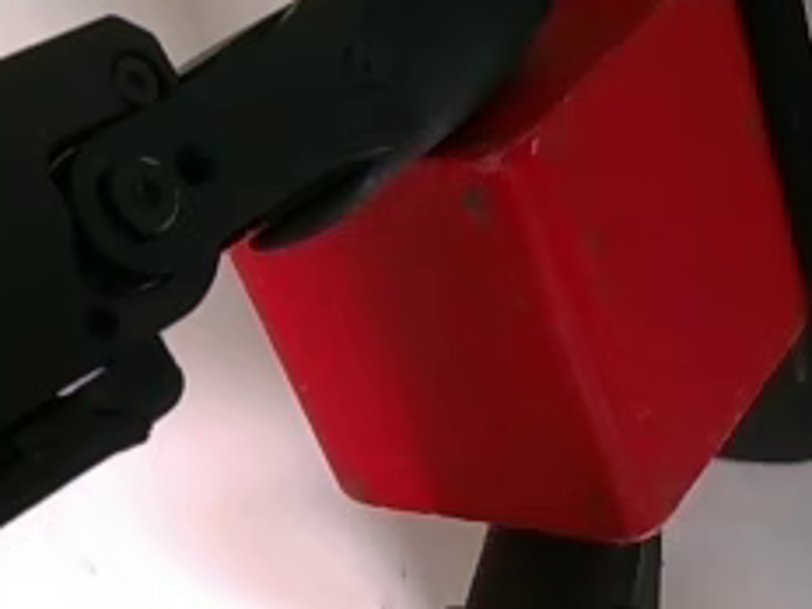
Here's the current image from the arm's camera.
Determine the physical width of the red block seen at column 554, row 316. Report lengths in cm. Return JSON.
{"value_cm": 6}
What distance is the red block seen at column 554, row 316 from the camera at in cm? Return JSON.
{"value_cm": 13}
